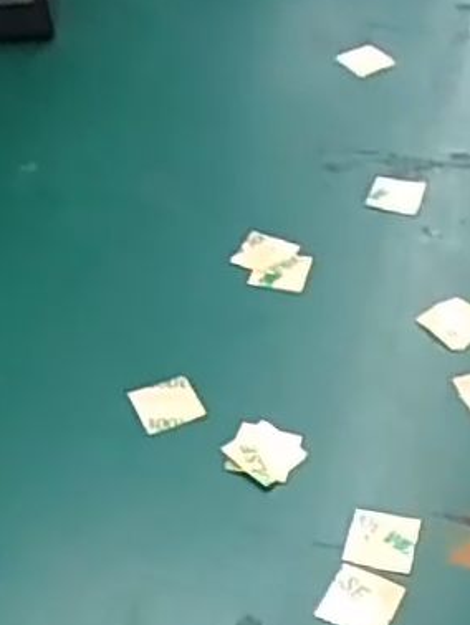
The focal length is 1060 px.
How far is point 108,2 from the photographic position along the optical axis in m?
0.424

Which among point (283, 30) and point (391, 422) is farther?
point (283, 30)

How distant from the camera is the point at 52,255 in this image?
31.0 centimetres

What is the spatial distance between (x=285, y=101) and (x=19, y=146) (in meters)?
0.087

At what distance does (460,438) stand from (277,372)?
0.050 metres

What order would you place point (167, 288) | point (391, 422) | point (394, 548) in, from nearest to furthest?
point (394, 548) < point (391, 422) < point (167, 288)

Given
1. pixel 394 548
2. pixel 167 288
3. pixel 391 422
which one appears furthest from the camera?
pixel 167 288

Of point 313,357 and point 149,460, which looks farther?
point 313,357

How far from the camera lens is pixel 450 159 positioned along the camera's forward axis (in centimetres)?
33.9

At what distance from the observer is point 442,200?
32.3cm

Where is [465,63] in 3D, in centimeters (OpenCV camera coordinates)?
(8.0, -8.4, 38.0)

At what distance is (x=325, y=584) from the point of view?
0.224m

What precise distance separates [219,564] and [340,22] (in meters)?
0.232

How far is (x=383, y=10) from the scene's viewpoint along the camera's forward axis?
401 mm

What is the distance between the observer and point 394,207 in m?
0.322

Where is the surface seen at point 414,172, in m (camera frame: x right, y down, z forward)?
(0.055, -0.042, 0.334)

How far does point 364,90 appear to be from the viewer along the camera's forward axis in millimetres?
371

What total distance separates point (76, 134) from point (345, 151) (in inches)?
3.42

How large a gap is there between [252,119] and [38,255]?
9.0cm

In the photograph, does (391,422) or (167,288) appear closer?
(391,422)

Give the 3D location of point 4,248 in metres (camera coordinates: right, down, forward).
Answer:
(-0.065, -0.017, 0.313)

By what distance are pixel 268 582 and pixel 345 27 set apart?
0.233 meters

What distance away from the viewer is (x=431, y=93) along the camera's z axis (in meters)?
0.369
